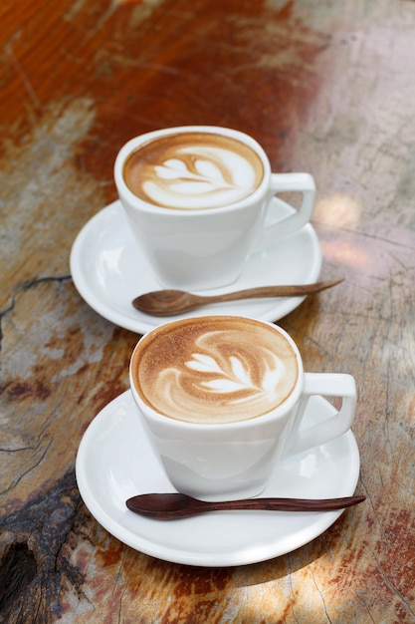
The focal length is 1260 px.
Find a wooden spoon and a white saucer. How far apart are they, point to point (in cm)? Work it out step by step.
Wooden spoon: pixel (197, 507), depth ≈ 64.5 cm
White saucer: pixel (209, 532), depth ≈ 63.7 cm
Gap in the image plane ≈ 1.3 cm
Depth gap = 64.5 − 63.7 = 0.8 cm
Total distance = √(gap in the image plane² + depth gap²) = √(1.3² + 0.8²) = 1.5 cm
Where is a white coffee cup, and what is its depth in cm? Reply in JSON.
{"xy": [229, 402], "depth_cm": 62.9}
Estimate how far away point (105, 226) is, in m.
0.869
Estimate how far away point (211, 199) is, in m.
0.786
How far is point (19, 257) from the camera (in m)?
0.853
